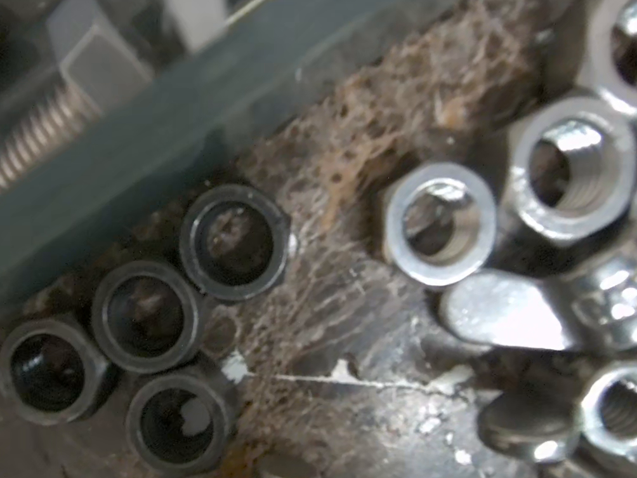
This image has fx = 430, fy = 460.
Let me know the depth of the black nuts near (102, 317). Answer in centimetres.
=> 7.5 cm
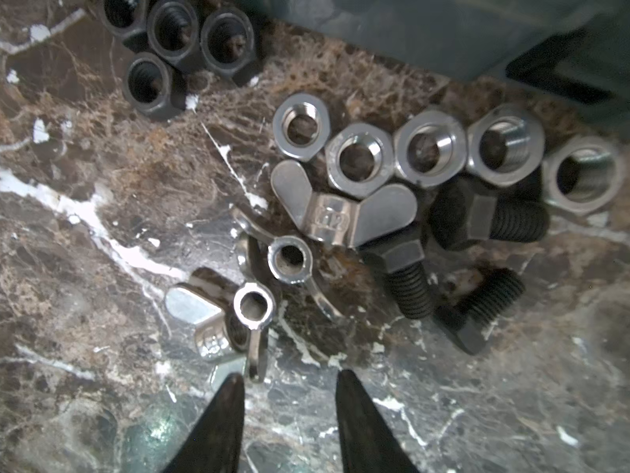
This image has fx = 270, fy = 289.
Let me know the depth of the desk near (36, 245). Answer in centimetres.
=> 12.1 cm
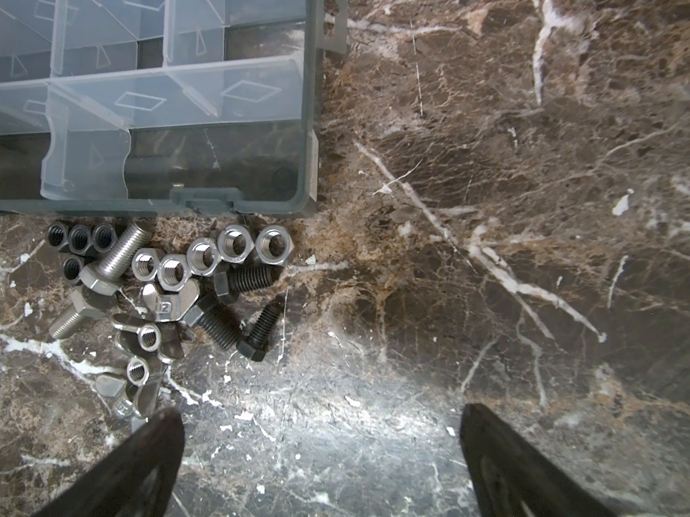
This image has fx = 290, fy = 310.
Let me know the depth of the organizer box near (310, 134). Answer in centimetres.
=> 14.3 cm
